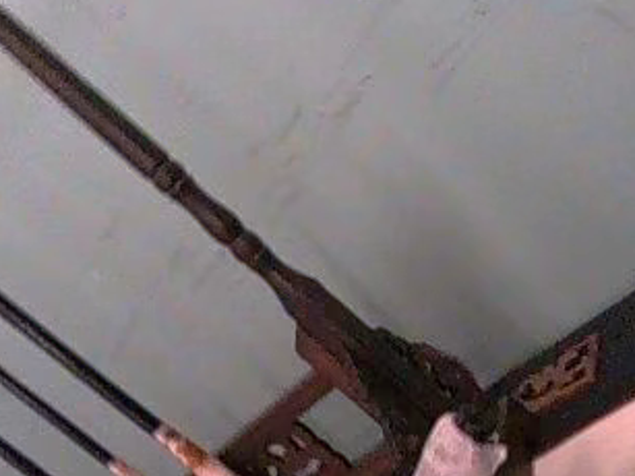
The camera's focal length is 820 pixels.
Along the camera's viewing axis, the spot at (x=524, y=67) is 0.37 m out.
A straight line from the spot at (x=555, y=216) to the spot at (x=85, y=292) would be 0.28 m long.
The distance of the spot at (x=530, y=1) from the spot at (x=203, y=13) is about 0.15 m.
